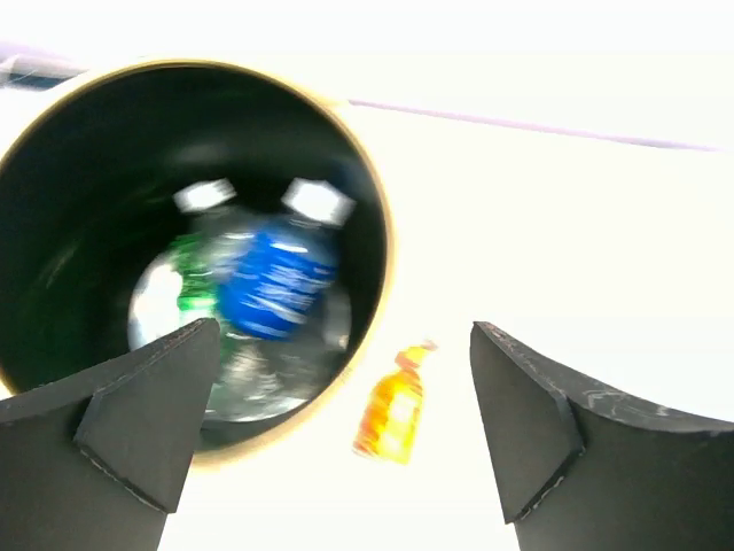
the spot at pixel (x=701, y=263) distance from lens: 23.8 in.
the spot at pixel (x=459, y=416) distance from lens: 19.6 in.
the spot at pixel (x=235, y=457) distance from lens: 8.6 in.
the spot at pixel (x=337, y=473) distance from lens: 18.1 in.
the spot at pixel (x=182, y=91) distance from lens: 10.9 in.
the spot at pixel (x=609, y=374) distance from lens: 21.2 in.
